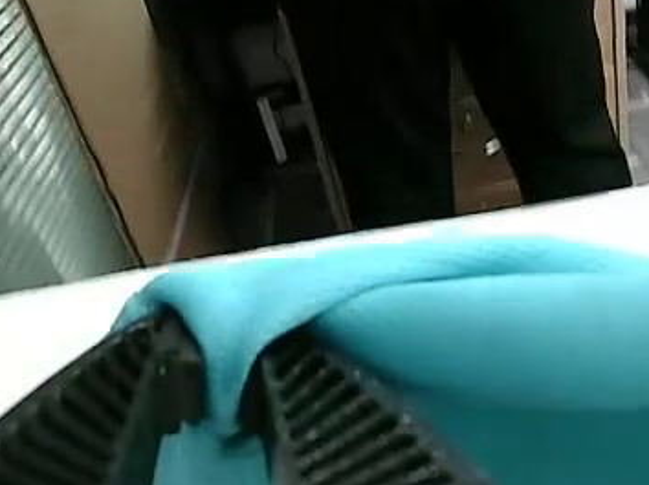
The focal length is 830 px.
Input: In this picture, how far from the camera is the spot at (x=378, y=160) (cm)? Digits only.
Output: 95.9
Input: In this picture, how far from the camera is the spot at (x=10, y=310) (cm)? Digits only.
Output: 57.9
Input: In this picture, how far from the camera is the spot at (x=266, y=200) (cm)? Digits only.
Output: 189.2
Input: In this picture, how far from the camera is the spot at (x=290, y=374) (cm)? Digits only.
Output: 10.8
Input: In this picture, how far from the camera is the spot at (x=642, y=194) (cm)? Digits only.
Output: 59.1
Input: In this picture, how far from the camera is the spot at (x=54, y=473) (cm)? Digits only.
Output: 8.9
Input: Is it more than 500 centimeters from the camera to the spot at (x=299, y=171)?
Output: no
